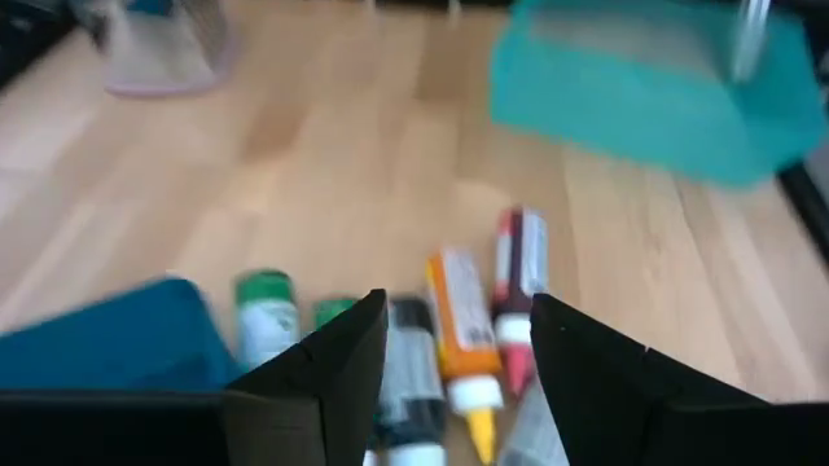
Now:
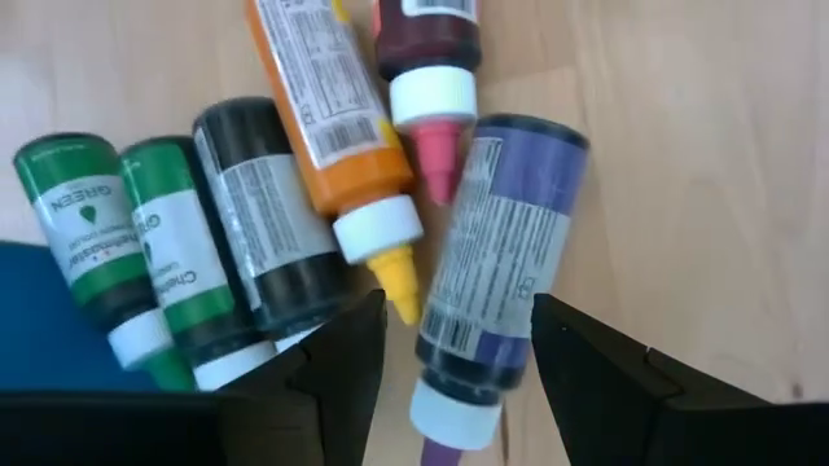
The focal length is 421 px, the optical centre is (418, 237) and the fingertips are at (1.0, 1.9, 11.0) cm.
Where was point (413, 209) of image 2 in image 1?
[499, 390]
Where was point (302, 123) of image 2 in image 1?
[456, 322]
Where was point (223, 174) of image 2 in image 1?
[401, 335]
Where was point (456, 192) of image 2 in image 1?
[526, 389]
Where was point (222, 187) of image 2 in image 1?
[397, 341]
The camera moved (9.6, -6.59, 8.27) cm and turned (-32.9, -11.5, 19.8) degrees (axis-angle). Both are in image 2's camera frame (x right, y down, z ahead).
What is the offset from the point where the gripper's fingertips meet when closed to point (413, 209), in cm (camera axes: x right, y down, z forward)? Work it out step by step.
Match in image 1: (499, 390)
Lens distortion: small
Without the rotation = (499, 390) rotated by (32.9, 11.5, -19.8) degrees = (597, 92)
Shift in x = 597 - 413 = 184 px
Pixels from centre = 597 - 418 = 179 px
Depth = (focal length × move right - pixels from centre × move ahead) / shift = (421 × 9.6 - 179 × 8.27) / 184 = (4041.6 - 1480.33) / 184 = 2561.27 / 184 = 13.9 cm
Right of the camera = (x - centre x) × depth / focal length = (413 - 418) × 13.9 / 421 = -0.2 cm
Down from the camera = (y - centre y) × depth / focal length = (209 - 237) × 13.9 / 421 = -0.9 cm
Offset = (right, down, depth) - fingertips = (-0.2, -0.9, 13.9) - (1.0, 1.9, 11.0) = (-1.2, -2.8, 2.9) cm
Between the fingers? no
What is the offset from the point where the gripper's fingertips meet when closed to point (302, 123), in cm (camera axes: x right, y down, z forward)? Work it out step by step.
Match in image 1: (456, 322)
Lens distortion: small
Without the rotation = (456, 322) rotated by (32.9, 11.5, -19.8) degrees = (534, 37)
Shift in x = 534 - 302 = 232 px
Pixels from centre = 534 - 418 = 116 px
Depth = (focal length × move right - pixels from centre × move ahead) / shift = (421 × 9.6 - 116 × 8.27) / 232 = (4041.6 - 959.32) / 232 = 3082.28 / 232 = 13.3 cm
Right of the camera = (x - centre x) × depth / focal length = (302 - 418) × 13.3 / 421 = -3.7 cm
Down from the camera = (y - centre y) × depth / focal length = (123 - 237) × 13.3 / 421 = -3.6 cm
Offset = (right, down, depth) - fingertips = (-3.7, -3.6, 13.3) - (1.0, 1.9, 11.0) = (-4.7, -5.5, 2.3) cm
Between the fingers? no
